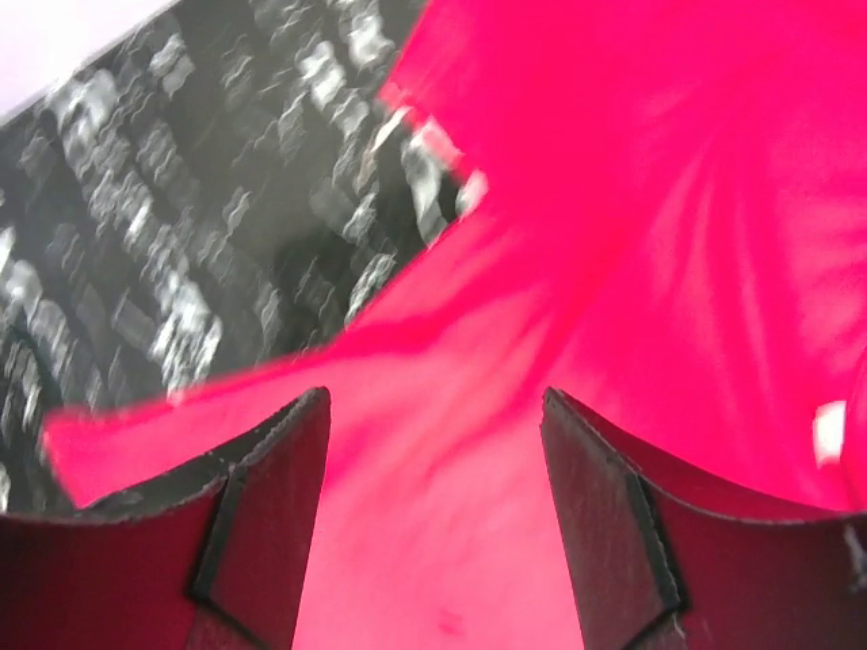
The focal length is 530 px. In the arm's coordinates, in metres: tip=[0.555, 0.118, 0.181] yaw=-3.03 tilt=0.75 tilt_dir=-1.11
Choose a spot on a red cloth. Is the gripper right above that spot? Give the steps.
Red cloth: pixel (657, 263)
Going straight down, the gripper lands at: (523, 314)
Offset right in the picture ≈ 0.072 m
Offset up in the picture ≈ 0.030 m
Picture right, in the arm's axes = (cos(yaw), sin(yaw)) = (cos(-3.03), sin(-3.03)) = (-0.994, -0.111)
Picture up, in the arm's axes = (-sin(yaw), cos(yaw)) = (0.111, -0.994)
Move = offset right × picture right + offset up × picture up = 0.072 × (-0.994, -0.111) + 0.030 × (0.111, -0.994) = (-0.068, -0.038) m
Goal = tip + move = (0.555, 0.118) + (-0.068, -0.038) = (0.487, 0.080) m
Distance to move = √((-0.068)² + (-0.038)²) = 0.078 m
Lined up (within 0.02 m)? 0.078 ≥ 0.02, so no
